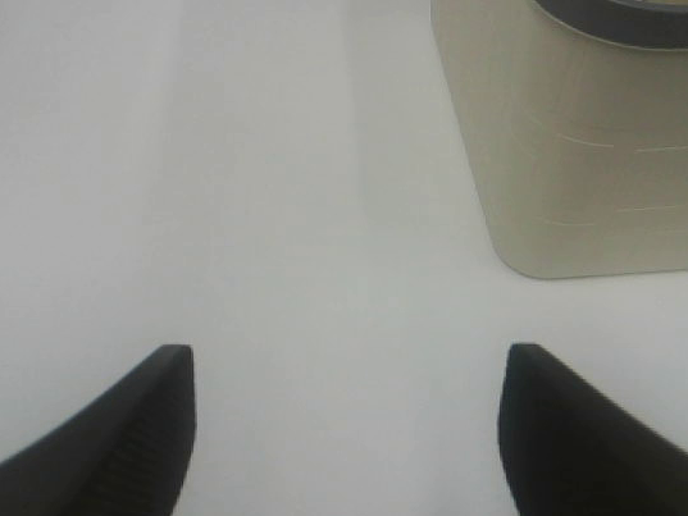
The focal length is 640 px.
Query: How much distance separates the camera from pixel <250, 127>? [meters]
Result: 0.500 m
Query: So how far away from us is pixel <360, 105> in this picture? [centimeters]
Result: 51.2 cm
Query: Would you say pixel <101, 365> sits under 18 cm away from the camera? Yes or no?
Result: no
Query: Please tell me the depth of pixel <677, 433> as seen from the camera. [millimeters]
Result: 350 mm
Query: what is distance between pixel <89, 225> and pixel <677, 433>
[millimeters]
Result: 383 mm
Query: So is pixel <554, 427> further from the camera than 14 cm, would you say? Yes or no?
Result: no
